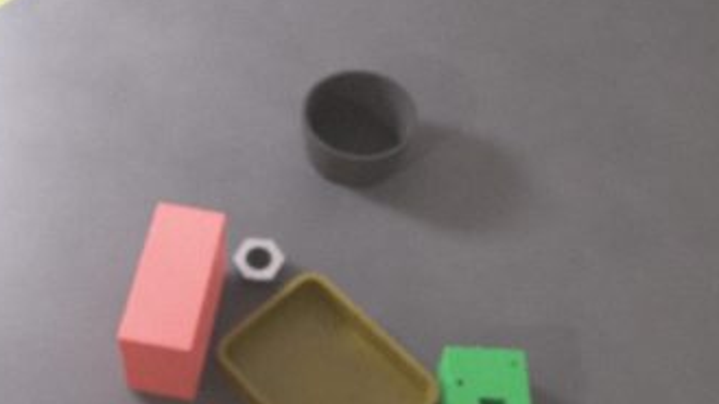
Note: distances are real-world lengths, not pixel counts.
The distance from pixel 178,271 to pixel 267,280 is 107 mm.
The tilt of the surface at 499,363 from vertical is 89 deg.
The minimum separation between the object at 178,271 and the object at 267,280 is 6 mm.
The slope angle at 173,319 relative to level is 0 deg.
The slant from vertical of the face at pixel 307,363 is 90 deg.
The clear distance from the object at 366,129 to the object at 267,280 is 92 mm.
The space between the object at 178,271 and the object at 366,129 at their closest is 130 mm.
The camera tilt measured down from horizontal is 55 deg.
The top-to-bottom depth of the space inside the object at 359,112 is 50 mm.
